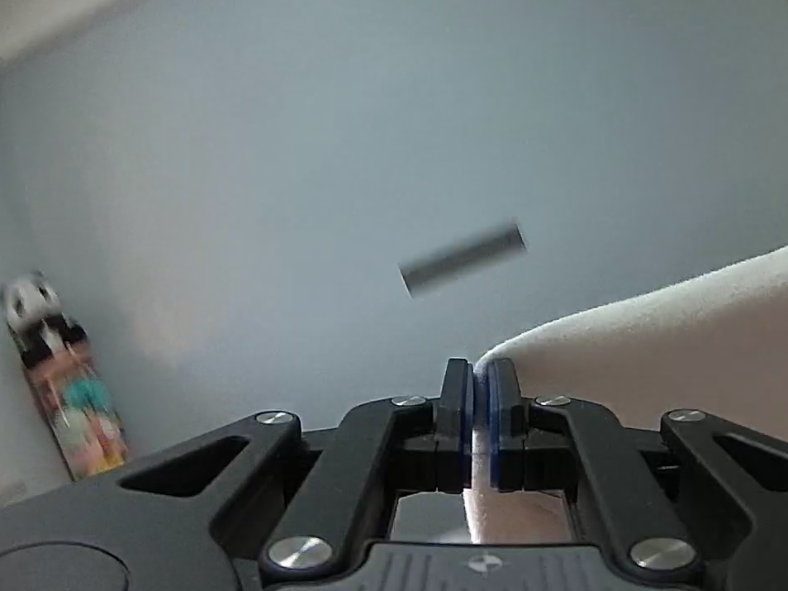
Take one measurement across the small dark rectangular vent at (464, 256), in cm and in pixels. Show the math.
Physical size ≈ 43.7 cm
Edges: (403, 282), (522, 233)
Size in the image = √((522 - 403)² + (282 - 233)²) = 129 px
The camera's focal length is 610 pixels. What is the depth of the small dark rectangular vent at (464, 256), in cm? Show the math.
Distance = focal length · physical size / size in the image = 610 · 43.7 / 129 = 206.6 cm
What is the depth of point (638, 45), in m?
2.166
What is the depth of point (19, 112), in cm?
195.4
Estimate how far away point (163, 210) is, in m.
1.994
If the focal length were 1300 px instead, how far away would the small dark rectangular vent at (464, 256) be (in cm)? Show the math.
Distance = focal length · physical size / size in the image = 1300 · 43.7 / 129 = 440.4 cm
